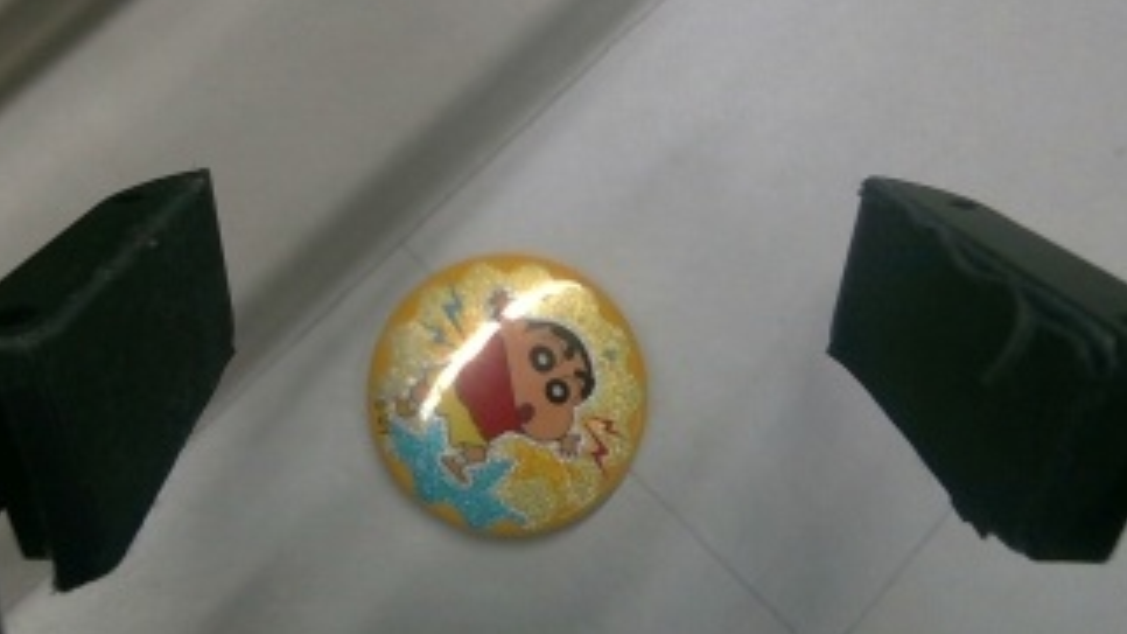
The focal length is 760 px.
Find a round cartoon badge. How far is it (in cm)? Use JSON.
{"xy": [505, 394], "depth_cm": 11.8}
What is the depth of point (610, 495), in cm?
11.9
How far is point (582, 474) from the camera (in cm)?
11.5
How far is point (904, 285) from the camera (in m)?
0.086
